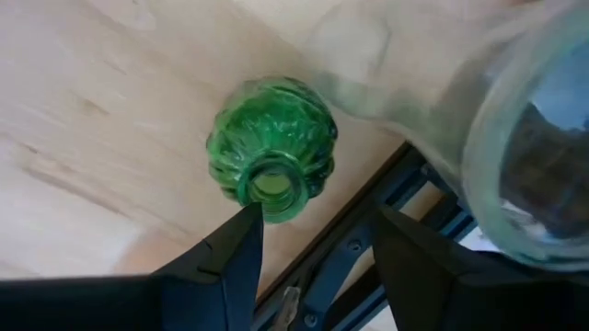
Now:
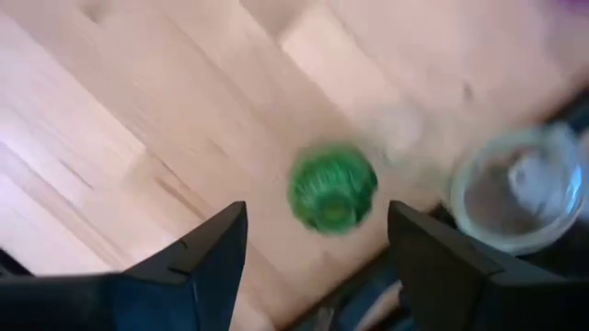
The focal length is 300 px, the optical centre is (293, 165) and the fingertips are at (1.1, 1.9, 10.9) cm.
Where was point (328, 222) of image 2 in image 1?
[264, 196]
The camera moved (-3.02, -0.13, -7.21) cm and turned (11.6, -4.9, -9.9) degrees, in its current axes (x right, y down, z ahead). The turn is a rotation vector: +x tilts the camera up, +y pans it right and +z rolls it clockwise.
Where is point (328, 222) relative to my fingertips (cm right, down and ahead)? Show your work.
Same point in image 1: (264, 196)
Lens distortion: small
Corrected for the turn = (264, 196) rotated by (-11.6, 4.9, 9.9) degrees = (279, 255)
Parallax in x = 279 − 328 = -49 px
Pixels from centre = 279 − 293 = -14 px
Depth = (focal length × move right − pixels from centre × move ahead) / parallax = (300 × (-3.02) − (-14) × (-7.21)) / (-49) = (-906 − 100.94) / (-49) = -1006.94 / (-49) = 20.5 cm
Right of the camera = (x − centre x) × depth / focal length = (328 − 293) × 20.5 / 300 = 2.4 cm
Down from the camera = (y − centre y) × depth / focal length = (222 − 165) × 20.5 / 300 = 3.9 cm
Offset = (right, down, depth) − fingertips = (2.4, 3.9, 20.5) − (1.1, 1.9, 10.9) = (1.3, 2.0, 9.6) cm
If I closed now, would that point be between the fingertips? no
